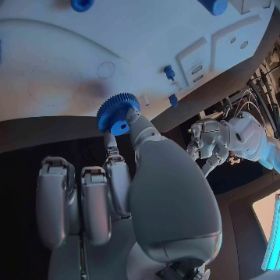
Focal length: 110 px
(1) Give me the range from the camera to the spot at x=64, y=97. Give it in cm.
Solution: 11.5 cm
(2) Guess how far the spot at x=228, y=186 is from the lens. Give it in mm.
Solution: 2222 mm
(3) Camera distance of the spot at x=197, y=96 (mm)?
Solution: 336 mm
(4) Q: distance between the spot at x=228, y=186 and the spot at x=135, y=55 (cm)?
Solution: 345.9 cm
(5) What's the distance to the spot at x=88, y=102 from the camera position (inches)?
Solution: 5.9 in
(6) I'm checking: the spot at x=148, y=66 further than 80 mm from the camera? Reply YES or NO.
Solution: YES
